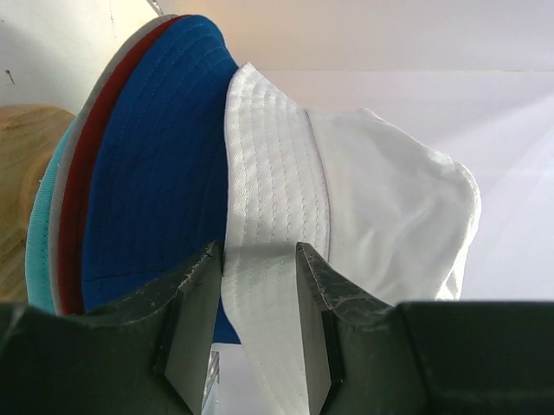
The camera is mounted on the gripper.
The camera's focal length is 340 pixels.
Between the wooden stand at [22, 156] and the point at [445, 197], what's closest to the camera? Answer: The point at [445, 197].
So how far away from us is the teal hat at [37, 251] in this picture? (in inches) Answer: About 5.9 inches.
Find the real distance, not the image one, between the teal hat at [37, 251] and the dark red hat at [85, 181]. (in inches) Answer: About 1.5 inches.
Can you tell how far the point at [90, 207] is from the camera? (in inches) Answer: About 5.7 inches.
